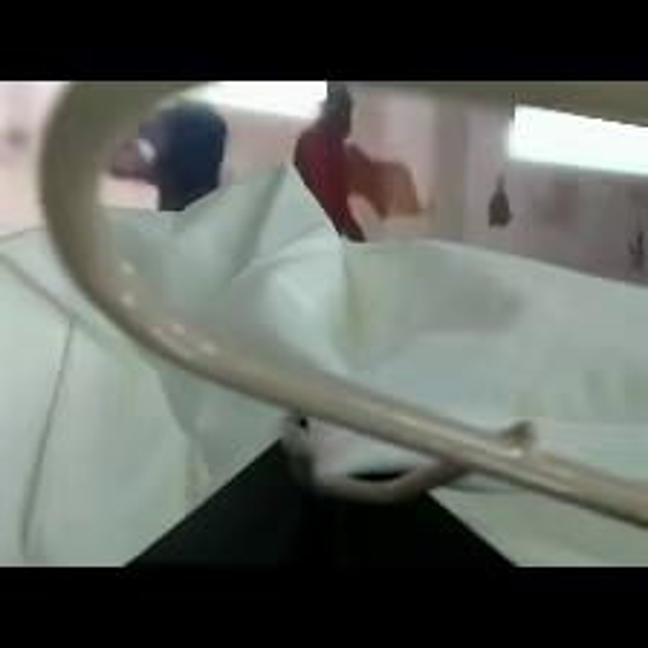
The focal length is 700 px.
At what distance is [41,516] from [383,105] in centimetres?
30.1

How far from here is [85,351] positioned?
34.7 cm

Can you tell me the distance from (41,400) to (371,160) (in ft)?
0.771

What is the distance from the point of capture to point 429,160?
1.463ft

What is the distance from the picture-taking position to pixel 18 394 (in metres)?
0.333

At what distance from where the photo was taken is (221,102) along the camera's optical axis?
0.378m

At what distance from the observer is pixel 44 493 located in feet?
1.119

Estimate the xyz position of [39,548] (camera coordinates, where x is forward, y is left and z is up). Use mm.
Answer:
(342, 129, -105)

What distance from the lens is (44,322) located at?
337 millimetres

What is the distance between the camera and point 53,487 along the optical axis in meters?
0.343

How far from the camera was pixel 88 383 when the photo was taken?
348mm

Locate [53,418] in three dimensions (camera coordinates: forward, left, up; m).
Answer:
(0.341, 0.122, -0.041)

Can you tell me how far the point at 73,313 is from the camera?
0.343 m

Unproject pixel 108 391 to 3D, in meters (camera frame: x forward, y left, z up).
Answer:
(0.353, 0.098, -0.029)

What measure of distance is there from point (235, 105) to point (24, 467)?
0.218 metres

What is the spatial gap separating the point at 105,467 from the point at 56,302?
8.7 cm

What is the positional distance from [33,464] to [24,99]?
174 mm

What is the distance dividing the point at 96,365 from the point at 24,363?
0.034 m
